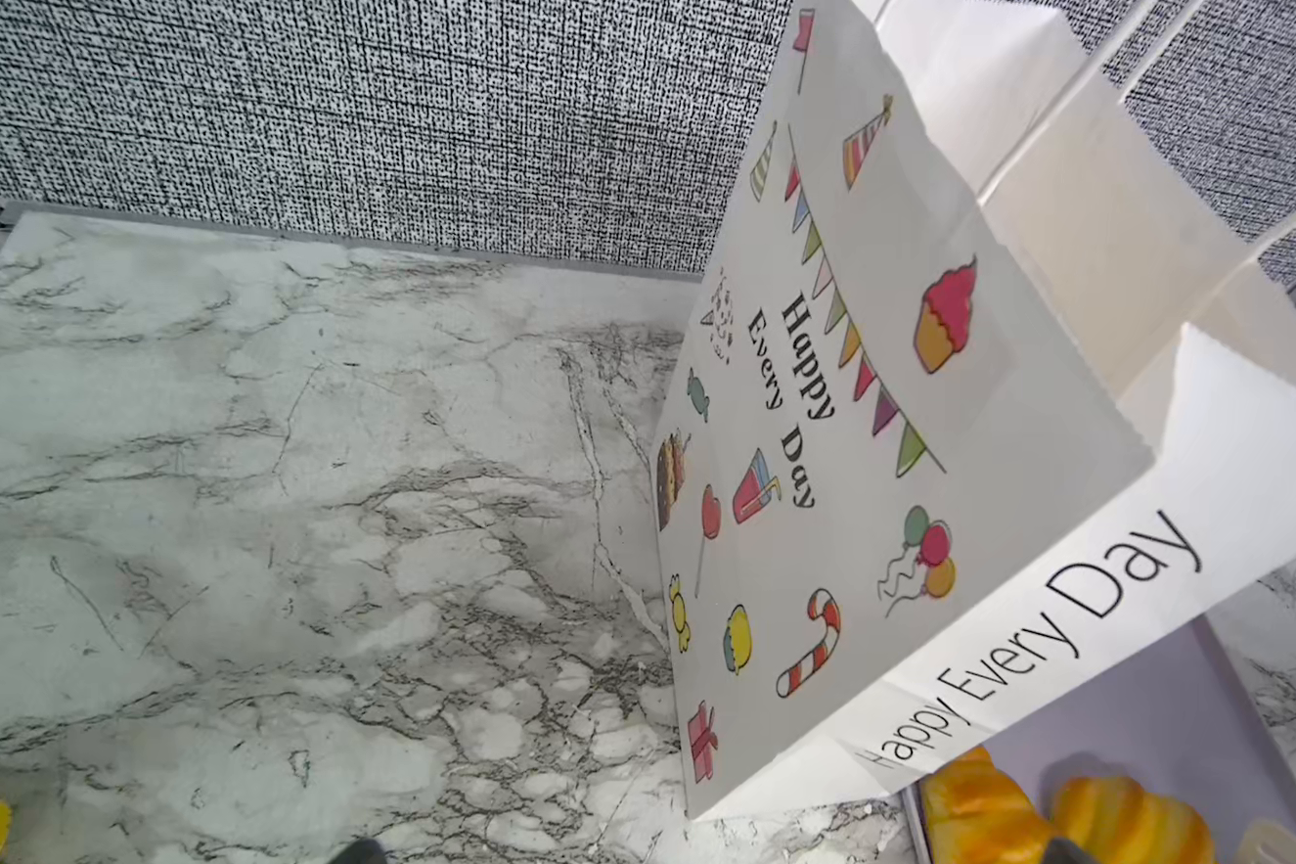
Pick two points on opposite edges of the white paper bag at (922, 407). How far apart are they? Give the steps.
Actual size: about 22.0 cm
Edge pixels: (755, 130), (1086, 680)
Size in pixels = sqrt((1086 - 755)^2 + (680 - 130)^2) = 642 px
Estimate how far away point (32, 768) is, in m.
0.267
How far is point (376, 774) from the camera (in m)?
0.297
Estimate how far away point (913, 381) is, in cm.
16.3
